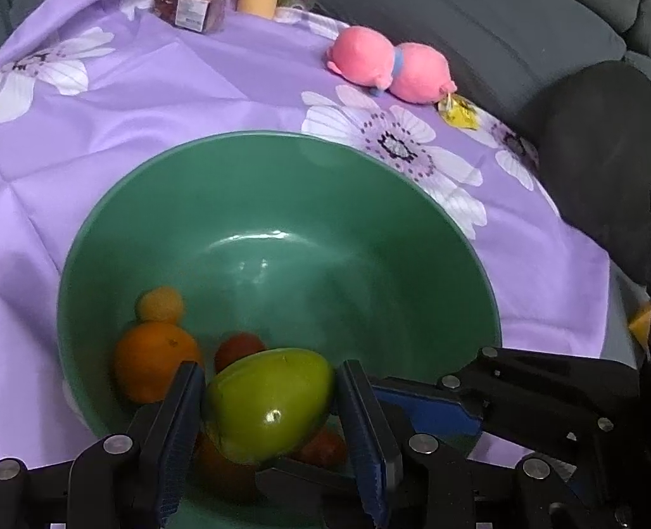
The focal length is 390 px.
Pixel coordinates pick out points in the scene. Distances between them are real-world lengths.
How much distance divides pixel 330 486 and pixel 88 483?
0.06 m

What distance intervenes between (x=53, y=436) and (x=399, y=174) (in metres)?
0.23

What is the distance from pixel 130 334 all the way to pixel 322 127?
10.78 inches

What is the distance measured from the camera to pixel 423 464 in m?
0.07

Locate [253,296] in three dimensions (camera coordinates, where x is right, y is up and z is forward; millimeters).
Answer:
(-44, -20, 236)

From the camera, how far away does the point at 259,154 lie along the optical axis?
0.22 metres

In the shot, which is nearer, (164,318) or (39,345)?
(39,345)

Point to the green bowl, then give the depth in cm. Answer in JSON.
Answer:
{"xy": [403, 241], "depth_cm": 23.8}

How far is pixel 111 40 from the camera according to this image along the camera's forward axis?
37.8cm

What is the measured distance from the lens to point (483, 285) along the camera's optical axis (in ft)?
0.63

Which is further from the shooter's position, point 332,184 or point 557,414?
point 332,184

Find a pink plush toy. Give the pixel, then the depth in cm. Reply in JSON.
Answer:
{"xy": [387, 64], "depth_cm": 46.1}

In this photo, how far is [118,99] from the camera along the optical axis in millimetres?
290

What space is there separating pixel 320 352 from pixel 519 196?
1.249 ft

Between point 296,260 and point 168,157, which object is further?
point 296,260

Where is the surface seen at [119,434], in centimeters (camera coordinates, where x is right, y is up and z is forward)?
(-4.5, -3.9, 7.3)

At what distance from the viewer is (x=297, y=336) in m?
0.23

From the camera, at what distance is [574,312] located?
0.37 meters

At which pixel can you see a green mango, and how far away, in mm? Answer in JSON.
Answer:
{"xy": [270, 406], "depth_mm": 99}

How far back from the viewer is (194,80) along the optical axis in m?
0.34
